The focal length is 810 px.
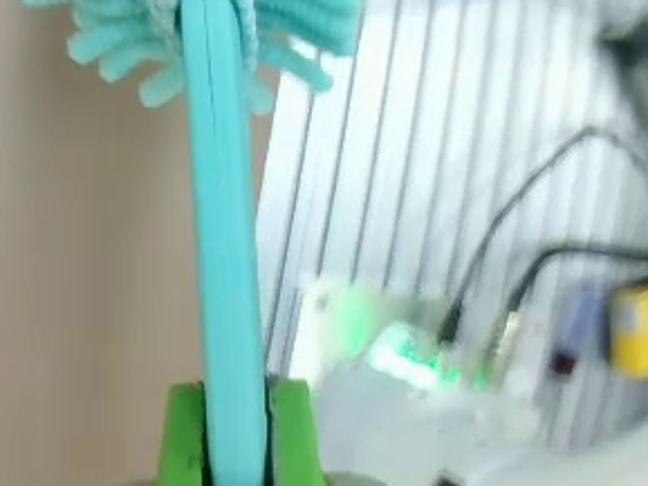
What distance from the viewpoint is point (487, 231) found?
0.659m

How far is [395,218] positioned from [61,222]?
0.296 metres

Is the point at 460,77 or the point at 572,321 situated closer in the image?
the point at 460,77

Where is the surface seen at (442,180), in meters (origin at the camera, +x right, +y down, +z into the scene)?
(0.095, -0.049, 0.640)

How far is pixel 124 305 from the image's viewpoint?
416 mm

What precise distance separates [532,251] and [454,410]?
203mm

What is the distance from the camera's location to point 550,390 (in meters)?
0.697

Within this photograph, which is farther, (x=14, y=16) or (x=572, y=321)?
(x=572, y=321)

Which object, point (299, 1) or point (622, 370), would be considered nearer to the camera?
point (299, 1)

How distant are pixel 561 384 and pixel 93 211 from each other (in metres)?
0.465

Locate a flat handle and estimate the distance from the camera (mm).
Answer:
[214, 209], 124 mm

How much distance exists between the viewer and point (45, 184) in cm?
39.2

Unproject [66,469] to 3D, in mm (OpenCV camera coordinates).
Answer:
(-135, 124, 411)

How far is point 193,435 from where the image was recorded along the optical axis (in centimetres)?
12.5

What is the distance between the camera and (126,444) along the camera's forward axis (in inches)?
16.68

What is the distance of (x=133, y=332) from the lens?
41.9 centimetres

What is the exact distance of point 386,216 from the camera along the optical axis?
0.623 metres

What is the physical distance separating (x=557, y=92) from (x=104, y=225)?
1.431 ft
